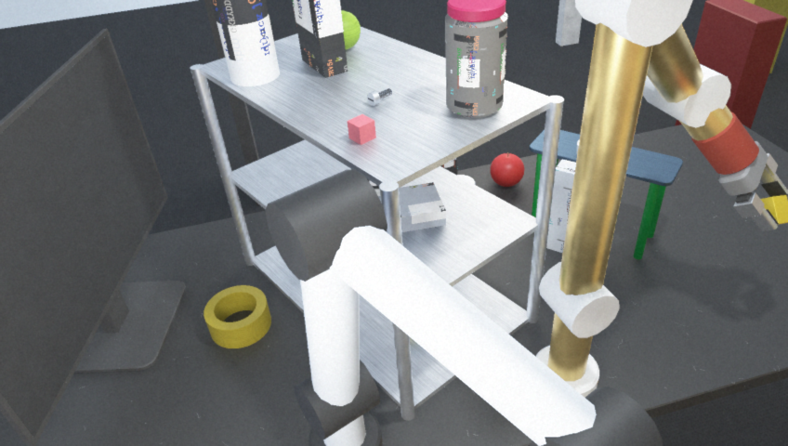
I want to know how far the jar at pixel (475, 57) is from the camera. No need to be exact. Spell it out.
seven hundred twenty-seven millimetres
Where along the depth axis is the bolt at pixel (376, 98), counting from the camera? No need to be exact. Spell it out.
eight hundred nineteen millimetres
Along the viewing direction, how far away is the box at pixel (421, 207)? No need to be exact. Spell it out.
nine hundred thirty-six millimetres
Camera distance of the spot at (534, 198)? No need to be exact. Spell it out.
one thousand two hundred thirty-nine millimetres
